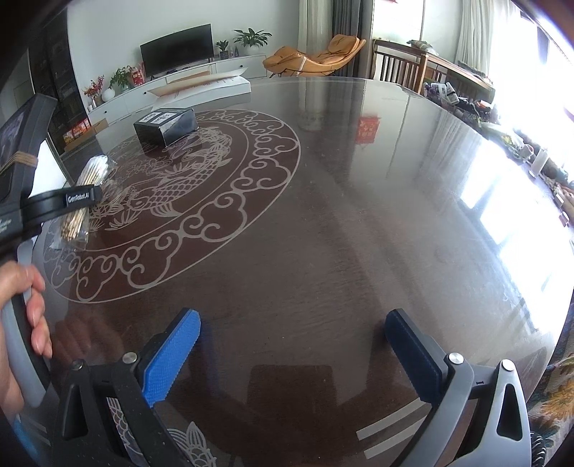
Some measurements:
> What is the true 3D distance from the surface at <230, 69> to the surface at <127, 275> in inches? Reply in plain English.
Estimated: 114.4 inches.
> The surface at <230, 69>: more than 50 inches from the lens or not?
yep
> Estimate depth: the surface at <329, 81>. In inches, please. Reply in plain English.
Depth: 17.3 inches.
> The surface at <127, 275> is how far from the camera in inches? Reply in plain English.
The depth is 5.2 inches.
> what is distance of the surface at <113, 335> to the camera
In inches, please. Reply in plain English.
Around 4.1 inches.
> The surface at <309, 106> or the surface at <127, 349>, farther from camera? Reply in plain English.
The surface at <309, 106>, it's more distant.
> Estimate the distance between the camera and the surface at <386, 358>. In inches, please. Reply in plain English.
The camera is 4.0 inches from the surface at <386, 358>.
